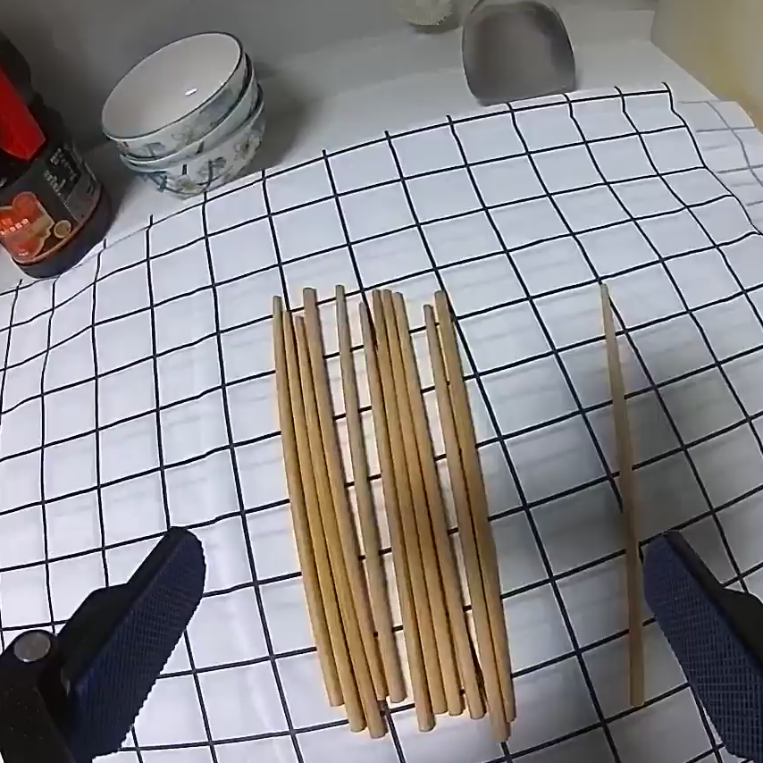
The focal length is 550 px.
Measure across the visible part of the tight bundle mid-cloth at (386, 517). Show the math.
Real size ≈ 9.7 cm
Endpoints: (295, 532), (485, 501)
Size in the image = √((485 − 295)² + (532 − 501)²) = 193 px
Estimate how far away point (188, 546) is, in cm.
9.7
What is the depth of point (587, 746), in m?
0.206
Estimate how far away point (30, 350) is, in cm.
33.5
